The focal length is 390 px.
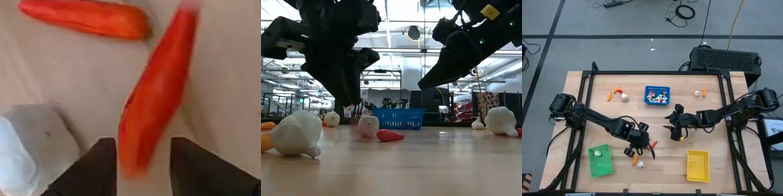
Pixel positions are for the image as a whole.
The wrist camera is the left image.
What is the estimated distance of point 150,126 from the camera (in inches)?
5.67

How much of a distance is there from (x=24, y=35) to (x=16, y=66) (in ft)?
0.04

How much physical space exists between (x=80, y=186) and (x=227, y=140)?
91 millimetres

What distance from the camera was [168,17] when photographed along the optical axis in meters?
0.15

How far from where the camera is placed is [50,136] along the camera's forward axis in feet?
0.47

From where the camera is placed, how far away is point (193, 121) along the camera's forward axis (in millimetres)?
153

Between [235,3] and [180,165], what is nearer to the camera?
[180,165]

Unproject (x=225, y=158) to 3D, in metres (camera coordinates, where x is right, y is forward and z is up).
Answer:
(0.037, 0.152, -0.023)

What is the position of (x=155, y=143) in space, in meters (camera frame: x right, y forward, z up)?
(0.010, 0.151, -0.018)

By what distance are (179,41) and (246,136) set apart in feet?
0.15

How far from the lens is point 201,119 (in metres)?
0.15

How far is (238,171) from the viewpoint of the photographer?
0.08m

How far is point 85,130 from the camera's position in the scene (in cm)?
15.8

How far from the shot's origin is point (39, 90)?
0.526 feet

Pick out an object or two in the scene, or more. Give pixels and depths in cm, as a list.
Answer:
- red stick [158, 90]: 14.5 cm
- white bulb [25, 149]: 13.1 cm

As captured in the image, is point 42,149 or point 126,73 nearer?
point 42,149

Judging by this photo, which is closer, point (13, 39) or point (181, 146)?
point (181, 146)
